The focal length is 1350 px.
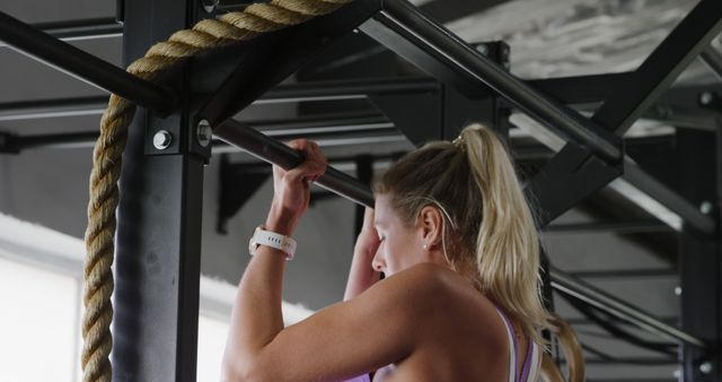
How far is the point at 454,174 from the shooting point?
6.67 feet

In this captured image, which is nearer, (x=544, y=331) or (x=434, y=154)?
(x=434, y=154)

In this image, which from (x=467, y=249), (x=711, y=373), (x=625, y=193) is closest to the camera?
(x=467, y=249)

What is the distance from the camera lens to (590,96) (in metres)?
3.15

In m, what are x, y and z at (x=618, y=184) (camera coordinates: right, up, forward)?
(0.67, 0.02, 3.48)

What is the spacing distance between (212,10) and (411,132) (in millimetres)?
1308

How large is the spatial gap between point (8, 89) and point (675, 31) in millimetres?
1567

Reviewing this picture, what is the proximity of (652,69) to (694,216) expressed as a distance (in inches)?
56.6

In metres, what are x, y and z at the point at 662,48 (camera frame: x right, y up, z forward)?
(0.69, 0.33, 3.07)

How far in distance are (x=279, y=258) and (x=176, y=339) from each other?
0.29 m

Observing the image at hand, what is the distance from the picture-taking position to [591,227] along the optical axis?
16.9 ft

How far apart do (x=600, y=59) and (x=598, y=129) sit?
1.68m

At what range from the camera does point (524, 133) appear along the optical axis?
5.05 m

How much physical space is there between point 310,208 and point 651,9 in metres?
1.39

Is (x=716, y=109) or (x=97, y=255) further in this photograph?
(x=716, y=109)

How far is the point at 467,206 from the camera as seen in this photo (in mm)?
2021

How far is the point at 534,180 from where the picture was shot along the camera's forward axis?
309 centimetres

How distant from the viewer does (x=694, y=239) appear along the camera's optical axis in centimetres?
457

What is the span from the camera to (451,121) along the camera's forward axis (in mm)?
2846

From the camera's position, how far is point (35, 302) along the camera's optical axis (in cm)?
347

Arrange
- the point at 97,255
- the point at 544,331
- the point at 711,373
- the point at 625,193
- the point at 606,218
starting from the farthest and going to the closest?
the point at 606,218
the point at 711,373
the point at 625,193
the point at 544,331
the point at 97,255

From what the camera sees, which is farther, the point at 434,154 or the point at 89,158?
the point at 89,158

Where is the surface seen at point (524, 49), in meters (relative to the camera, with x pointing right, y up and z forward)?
(0.54, 0.47, 4.47)
